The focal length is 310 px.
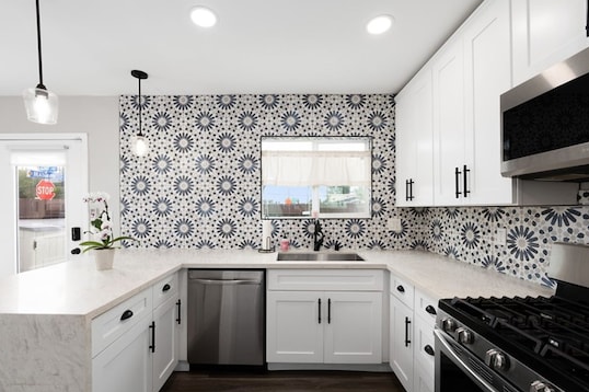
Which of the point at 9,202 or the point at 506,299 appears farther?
the point at 9,202

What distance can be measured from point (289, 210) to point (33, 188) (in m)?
2.61

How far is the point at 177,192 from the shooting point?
3124 millimetres

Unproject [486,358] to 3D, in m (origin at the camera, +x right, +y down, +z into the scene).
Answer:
(0.63, 0.53, 1.02)

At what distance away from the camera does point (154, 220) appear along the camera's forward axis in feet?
10.2

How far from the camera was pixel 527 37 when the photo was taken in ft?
4.38

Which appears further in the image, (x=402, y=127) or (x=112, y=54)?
(x=402, y=127)

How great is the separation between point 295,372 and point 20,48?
313cm

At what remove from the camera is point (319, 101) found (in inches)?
123

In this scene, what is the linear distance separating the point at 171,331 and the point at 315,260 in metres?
1.36

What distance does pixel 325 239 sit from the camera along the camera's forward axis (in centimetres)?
310

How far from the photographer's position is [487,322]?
3.64ft

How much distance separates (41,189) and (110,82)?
1.36 meters

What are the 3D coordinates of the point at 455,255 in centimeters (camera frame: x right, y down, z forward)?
(130, 48, 251)

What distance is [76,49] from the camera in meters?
2.20

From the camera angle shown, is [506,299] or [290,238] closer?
[506,299]

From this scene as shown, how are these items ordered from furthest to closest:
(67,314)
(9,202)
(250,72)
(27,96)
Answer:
(9,202), (250,72), (27,96), (67,314)

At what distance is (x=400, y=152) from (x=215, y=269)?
77.4 inches

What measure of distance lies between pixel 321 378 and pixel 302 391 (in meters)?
0.22

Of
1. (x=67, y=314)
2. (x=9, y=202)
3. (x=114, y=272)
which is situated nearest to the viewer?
(x=67, y=314)

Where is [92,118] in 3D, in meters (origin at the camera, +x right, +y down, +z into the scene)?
(-2.05, -0.78, 3.12)

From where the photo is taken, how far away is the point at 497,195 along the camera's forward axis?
1497 mm

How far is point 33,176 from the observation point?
3111mm
